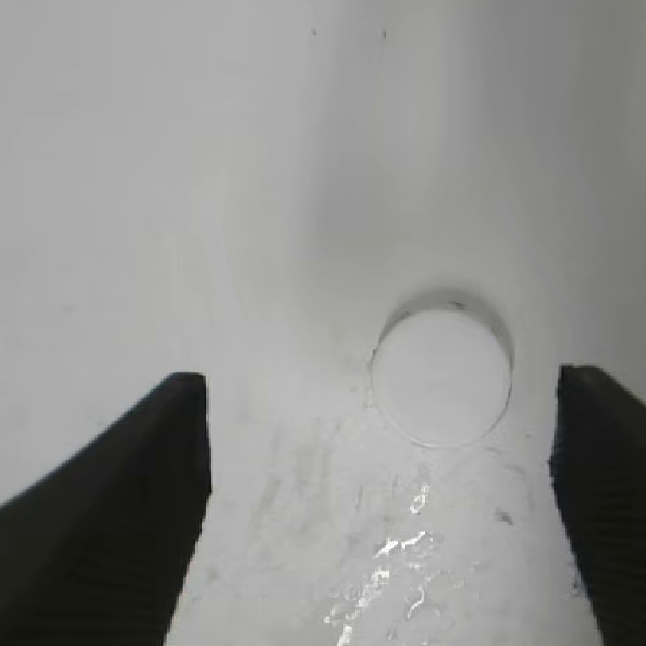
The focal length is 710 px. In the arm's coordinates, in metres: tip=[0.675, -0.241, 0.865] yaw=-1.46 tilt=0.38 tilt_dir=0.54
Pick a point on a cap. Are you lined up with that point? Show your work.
Cap: at (441, 378)
Where the gripper would land: (423, 340)
Gap right in the picture ≈ 0.005 m
Gap up in the picture ≈ -0.011 m
Picture right, in the arm's axes = (cos(yaw), sin(yaw)) = (cos(-1.46), sin(-1.46)) = (0.111, -0.994)
Picture up, in the arm's axes = (-sin(yaw), cos(yaw)) = (0.994, 0.111)
Move = gap right · picture right + gap up · picture up = 0.005 · (0.111, -0.994) + (-0.011) · (0.994, 0.111) = (-0.010, -0.006) m
Goal = tip + move = (0.675, -0.241) + (-0.010, -0.006) = (0.665, -0.247) m
Length of the move = √((-0.010)² + (-0.006)²) = 0.012 m
Lined up (within 0.02 m)? 0.012 < 0.02, so yes
